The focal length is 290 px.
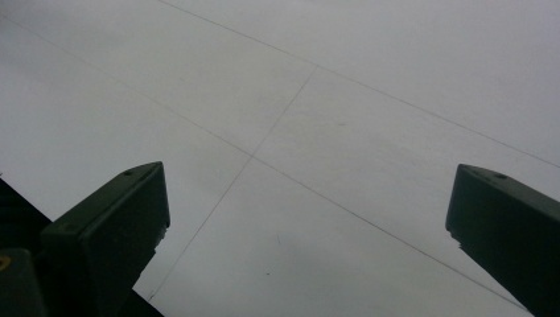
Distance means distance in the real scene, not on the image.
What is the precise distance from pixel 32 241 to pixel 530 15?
40.8 centimetres

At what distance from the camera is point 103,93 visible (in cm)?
23.6

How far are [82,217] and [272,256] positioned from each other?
0.127 metres

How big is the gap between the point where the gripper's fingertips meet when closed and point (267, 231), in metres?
0.080

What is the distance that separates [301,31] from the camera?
9.69 inches

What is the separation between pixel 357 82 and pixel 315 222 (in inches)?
4.43

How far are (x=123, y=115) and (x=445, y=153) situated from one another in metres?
0.238

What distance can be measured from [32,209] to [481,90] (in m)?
0.330

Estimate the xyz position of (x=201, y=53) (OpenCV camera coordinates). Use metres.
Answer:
(-0.067, -0.090, 0.245)

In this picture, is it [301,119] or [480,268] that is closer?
[480,268]

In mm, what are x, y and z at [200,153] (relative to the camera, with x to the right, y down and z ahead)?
(-57, -3, 206)

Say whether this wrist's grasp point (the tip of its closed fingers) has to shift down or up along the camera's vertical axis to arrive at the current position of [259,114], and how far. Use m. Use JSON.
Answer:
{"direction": "up", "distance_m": 0.039}

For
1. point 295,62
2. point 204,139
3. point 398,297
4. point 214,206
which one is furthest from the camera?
point 295,62

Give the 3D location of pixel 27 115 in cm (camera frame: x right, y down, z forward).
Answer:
(-20.5, -3.5, 23.2)

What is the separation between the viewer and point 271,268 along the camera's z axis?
0.170 meters

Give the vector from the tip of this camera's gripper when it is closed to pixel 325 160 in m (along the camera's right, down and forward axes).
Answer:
(0.022, -0.005, 0.084)

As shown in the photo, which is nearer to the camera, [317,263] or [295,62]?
[317,263]

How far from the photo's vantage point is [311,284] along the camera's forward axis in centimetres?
16.5

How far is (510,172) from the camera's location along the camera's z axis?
0.182 m

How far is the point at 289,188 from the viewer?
0.190 metres

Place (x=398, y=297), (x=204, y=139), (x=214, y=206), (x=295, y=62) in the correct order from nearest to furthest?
(x=398, y=297) → (x=214, y=206) → (x=204, y=139) → (x=295, y=62)

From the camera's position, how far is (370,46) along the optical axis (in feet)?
0.766

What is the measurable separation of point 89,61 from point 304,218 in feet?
0.764

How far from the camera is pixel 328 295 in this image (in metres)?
0.162

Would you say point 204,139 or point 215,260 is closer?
point 215,260

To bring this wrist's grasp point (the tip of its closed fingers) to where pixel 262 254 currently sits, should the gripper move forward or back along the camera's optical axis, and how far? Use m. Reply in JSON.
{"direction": "forward", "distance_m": 0.062}

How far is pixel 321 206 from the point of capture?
0.183 meters
